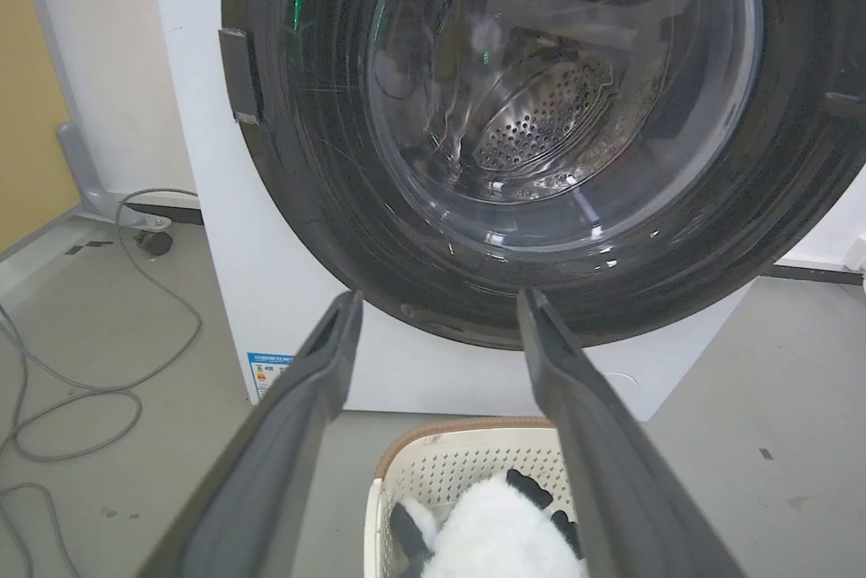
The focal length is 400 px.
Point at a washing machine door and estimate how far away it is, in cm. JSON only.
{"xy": [315, 200], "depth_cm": 34.1}
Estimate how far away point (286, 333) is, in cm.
47.4
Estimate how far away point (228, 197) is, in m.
0.37
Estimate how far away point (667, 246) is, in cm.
39.1
